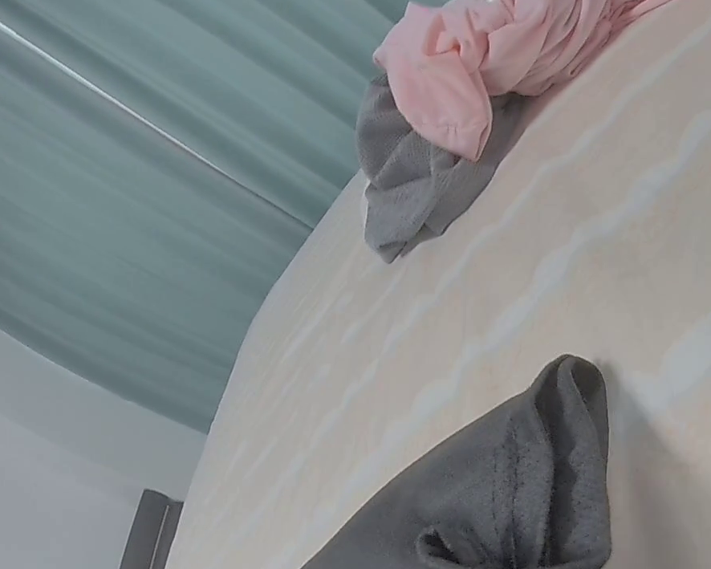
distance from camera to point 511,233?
0.212m
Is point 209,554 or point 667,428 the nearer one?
point 667,428
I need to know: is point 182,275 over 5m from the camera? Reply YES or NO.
NO
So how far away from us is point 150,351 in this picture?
2.355m
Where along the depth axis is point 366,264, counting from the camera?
0.458m
